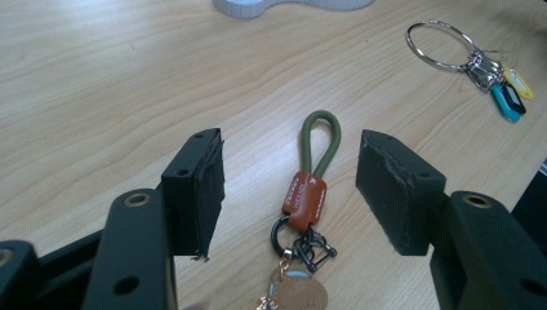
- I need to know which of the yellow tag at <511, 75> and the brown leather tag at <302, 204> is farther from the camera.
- The yellow tag
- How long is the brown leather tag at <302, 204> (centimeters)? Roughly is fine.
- 4 cm
